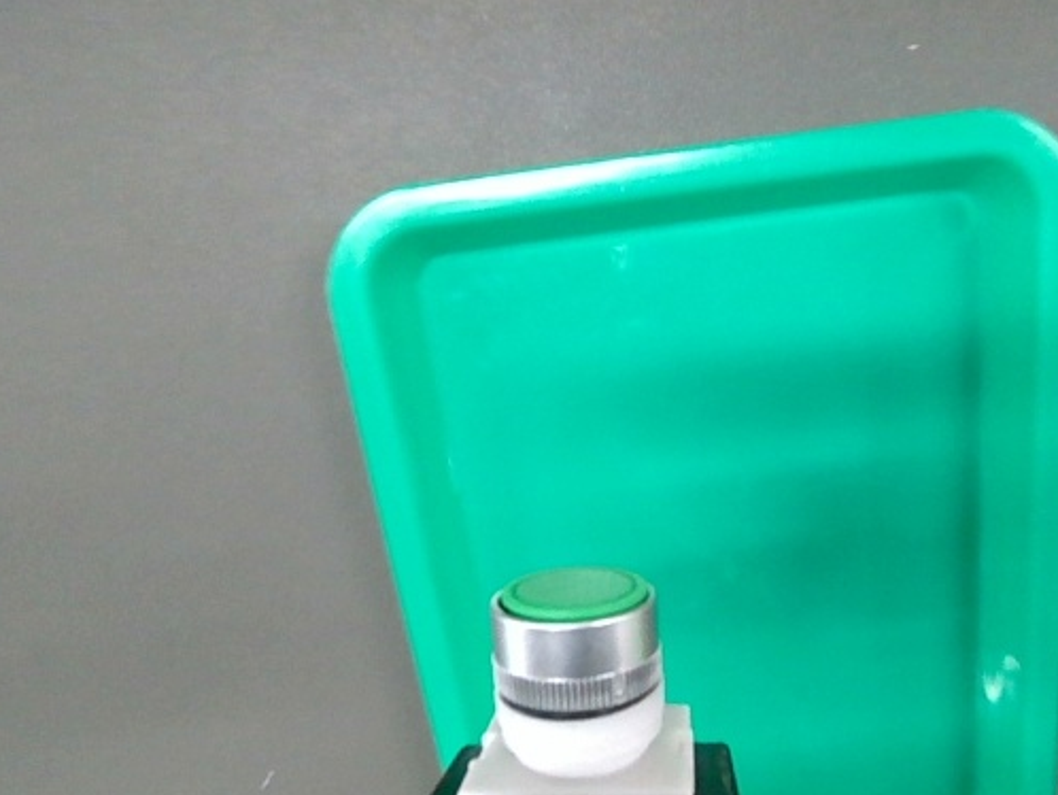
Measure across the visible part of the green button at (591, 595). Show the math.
Physical size ~ 2.5 cm
Opposite edges: (502, 595), (646, 595)
Size in the image = 646 - 502 = 144 px
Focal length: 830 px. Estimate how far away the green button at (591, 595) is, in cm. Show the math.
Distance = focal length * physical size / size in the image = 830 * 2.5 / 144 = 14.4 cm
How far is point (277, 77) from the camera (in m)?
0.29
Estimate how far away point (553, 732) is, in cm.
12.8
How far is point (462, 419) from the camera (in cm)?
32.8
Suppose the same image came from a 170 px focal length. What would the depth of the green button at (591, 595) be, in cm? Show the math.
Distance = focal length * physical size / size in the image = 170 * 2.5 / 144 = 3.0 cm
